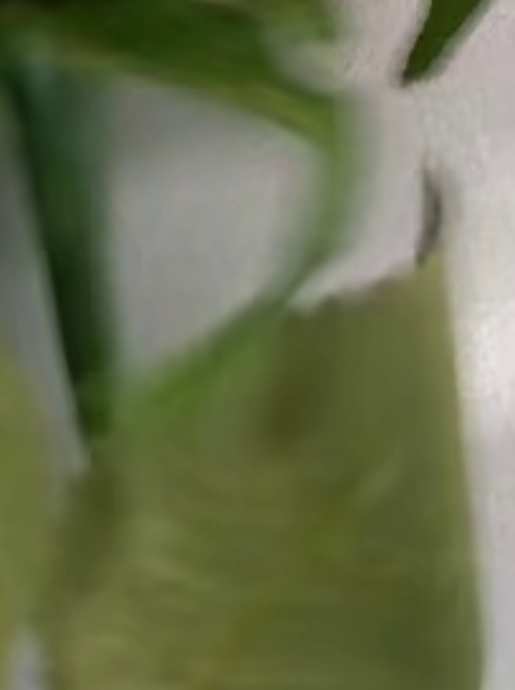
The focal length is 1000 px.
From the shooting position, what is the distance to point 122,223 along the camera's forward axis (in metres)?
0.094

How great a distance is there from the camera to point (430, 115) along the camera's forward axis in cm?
9.8

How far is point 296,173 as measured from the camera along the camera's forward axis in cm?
9.3

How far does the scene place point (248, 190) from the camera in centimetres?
9.4

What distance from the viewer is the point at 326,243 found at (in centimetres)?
9.2

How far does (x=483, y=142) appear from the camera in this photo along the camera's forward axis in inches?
3.88

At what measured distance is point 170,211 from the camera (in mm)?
94

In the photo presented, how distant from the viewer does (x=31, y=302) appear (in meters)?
0.095
